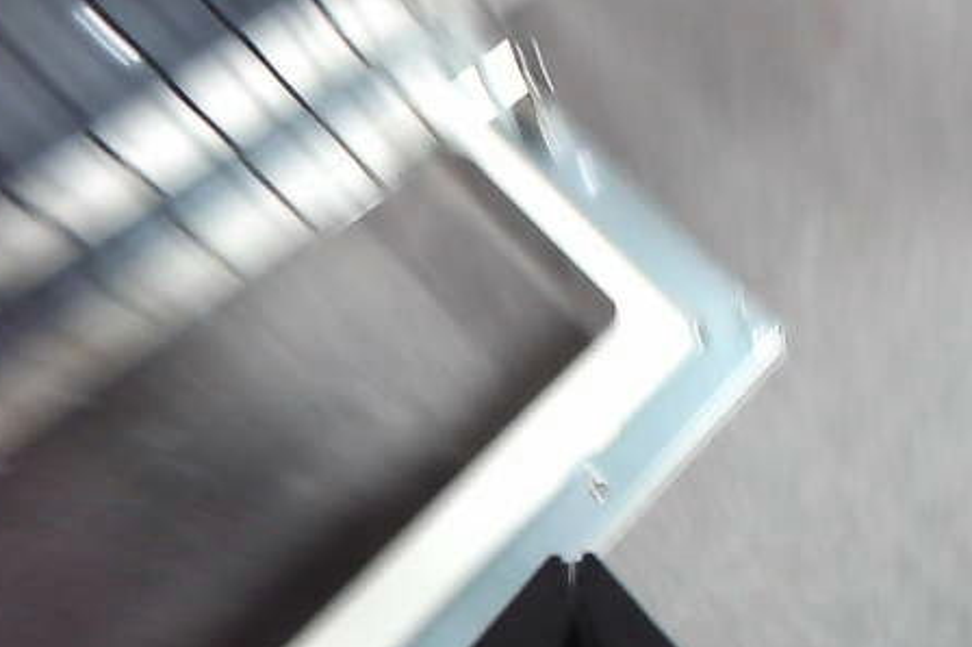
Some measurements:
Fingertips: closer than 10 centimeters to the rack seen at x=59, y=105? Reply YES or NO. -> NO
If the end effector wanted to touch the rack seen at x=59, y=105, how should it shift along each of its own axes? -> left: 16.5 centimeters, then up: 3.2 centimeters, then forward: 21.7 centimeters
